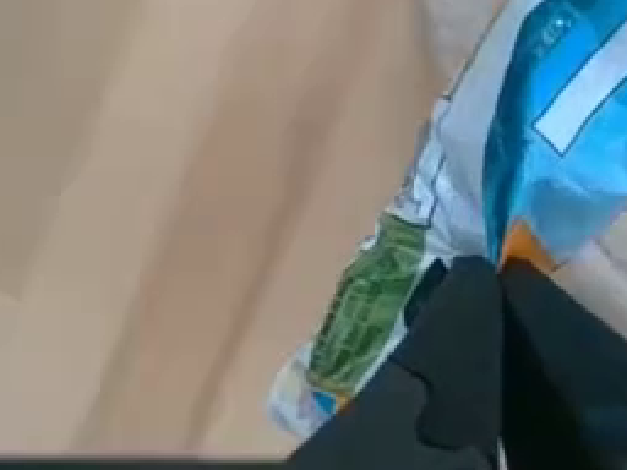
Is the spot at 69,446 set back farther from the camera than the spot at 410,197?
Answer:
Yep.
Distance from camera: which is greater, the spot at 368,292 or the spot at 140,385?
Answer:
spot at 140,385
Out of the spot at 503,152 and the spot at 20,236, which one is the farther away?
Answer:
spot at 20,236
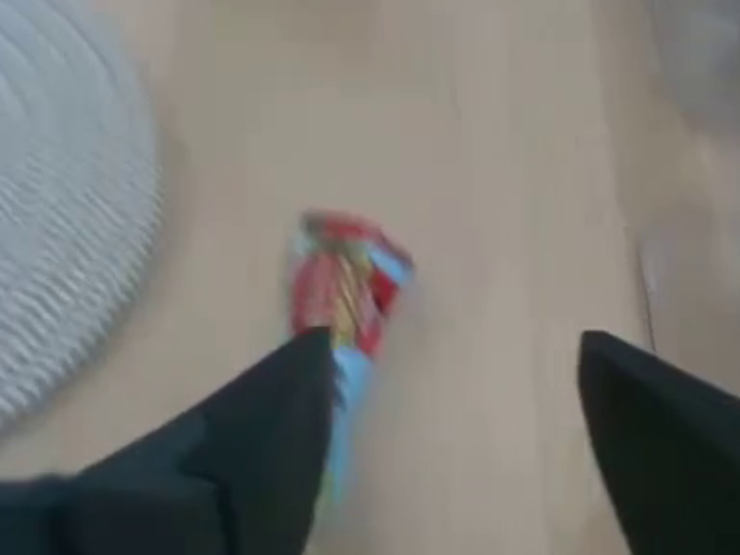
Is the bar seen at 343,294 set back farther from the camera than the spot at 519,294?
Answer:
Nope.
Distance from camera: which is greater, the spot at 675,411 or the spot at 727,96?
Answer:
spot at 727,96
Out of the spot at 385,48 and the spot at 85,375, which one is the farther away?
Answer:
spot at 385,48
